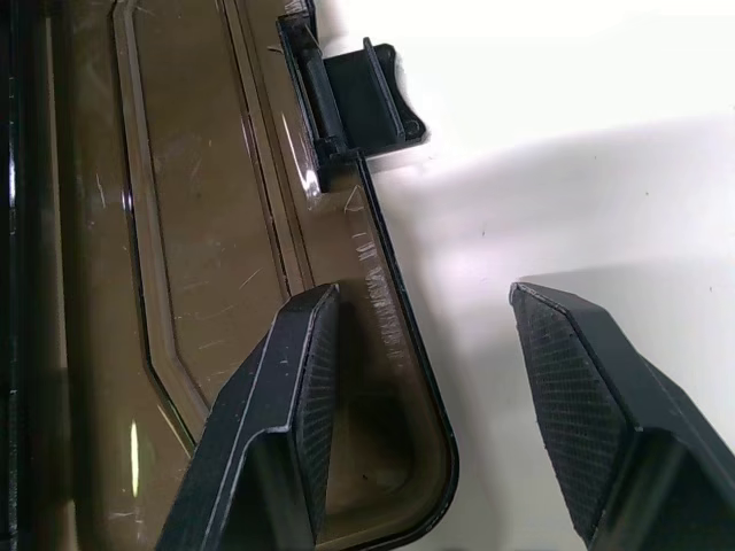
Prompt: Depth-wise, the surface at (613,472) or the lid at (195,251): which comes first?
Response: The surface at (613,472)

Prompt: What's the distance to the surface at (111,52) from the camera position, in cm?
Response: 12.9cm

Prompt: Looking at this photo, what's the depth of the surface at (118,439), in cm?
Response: 9.7cm

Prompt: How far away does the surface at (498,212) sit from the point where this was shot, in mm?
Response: 116mm

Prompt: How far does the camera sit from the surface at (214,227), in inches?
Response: 4.3in

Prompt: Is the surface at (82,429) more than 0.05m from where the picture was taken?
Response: Yes

